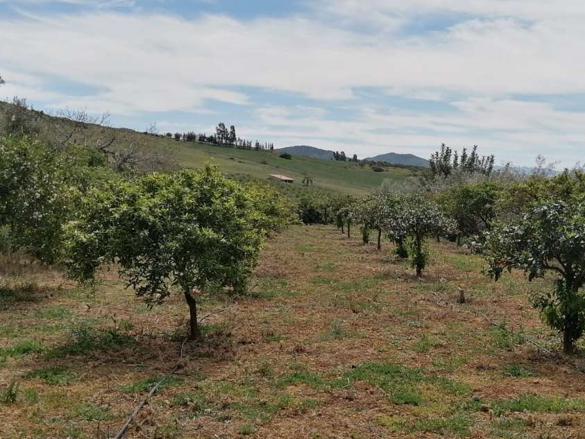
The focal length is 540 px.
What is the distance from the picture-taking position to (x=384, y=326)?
1713cm

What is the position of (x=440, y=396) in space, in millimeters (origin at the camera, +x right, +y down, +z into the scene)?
(3155, 3775, 10969)

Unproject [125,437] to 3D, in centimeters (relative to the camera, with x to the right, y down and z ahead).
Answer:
(-282, 375, 937)

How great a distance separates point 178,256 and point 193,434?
5.43m

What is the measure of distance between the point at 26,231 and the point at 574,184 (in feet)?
104

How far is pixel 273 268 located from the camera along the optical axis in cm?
3092

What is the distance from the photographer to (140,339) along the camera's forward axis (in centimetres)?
1560

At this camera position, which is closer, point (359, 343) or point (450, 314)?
point (359, 343)

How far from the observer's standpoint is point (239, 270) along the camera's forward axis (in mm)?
14448

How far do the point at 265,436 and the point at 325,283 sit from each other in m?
16.7

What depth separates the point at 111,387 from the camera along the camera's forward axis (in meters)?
11.8

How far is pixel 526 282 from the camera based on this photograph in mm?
26267

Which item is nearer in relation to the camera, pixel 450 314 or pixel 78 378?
pixel 78 378

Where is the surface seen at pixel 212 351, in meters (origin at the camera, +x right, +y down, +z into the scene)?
(-2.09, 3.57, 14.56)

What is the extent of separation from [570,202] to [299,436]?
979 cm

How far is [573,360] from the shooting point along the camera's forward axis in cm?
1336

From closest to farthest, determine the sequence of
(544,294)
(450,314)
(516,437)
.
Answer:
(516,437) < (450,314) < (544,294)

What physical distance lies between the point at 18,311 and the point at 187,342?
6.76 metres

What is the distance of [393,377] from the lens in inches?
478

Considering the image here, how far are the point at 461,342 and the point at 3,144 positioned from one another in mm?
18118

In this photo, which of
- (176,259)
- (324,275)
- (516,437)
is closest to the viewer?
(516,437)

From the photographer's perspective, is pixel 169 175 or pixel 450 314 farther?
pixel 450 314

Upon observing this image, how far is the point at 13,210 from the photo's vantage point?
2020 cm
